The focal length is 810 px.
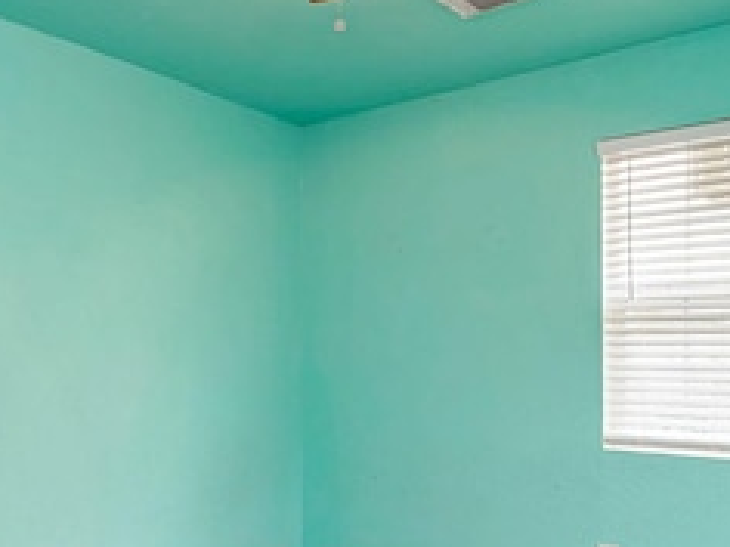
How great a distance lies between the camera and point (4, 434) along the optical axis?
2.76m

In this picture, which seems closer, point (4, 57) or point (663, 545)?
point (4, 57)

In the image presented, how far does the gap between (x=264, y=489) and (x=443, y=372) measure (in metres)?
1.08

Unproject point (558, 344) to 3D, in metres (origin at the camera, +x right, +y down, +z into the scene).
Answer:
(0.78, 0.32, 3.80)

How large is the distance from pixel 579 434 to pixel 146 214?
2085 millimetres

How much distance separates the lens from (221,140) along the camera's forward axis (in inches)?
158

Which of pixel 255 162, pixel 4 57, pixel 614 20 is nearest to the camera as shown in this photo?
pixel 4 57

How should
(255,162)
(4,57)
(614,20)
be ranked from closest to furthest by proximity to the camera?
(4,57), (614,20), (255,162)

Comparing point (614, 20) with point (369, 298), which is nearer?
point (614, 20)

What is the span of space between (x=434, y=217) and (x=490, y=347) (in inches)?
26.6

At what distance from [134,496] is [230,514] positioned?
2.24 ft

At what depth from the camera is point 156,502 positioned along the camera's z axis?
345cm

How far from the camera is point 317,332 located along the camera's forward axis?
14.5 ft

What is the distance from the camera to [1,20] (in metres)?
2.88

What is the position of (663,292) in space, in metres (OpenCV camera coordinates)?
(1.13, 0.10, 3.67)

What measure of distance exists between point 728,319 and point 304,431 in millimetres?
2004

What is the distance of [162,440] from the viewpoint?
351 centimetres

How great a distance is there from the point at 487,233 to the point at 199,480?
1.76 m

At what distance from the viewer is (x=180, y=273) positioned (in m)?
3.69

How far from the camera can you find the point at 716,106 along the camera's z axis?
142 inches

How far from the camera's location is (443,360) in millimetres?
4040

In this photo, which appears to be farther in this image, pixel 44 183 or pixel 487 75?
pixel 487 75

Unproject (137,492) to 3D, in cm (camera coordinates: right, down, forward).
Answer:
(-99, 97, 336)
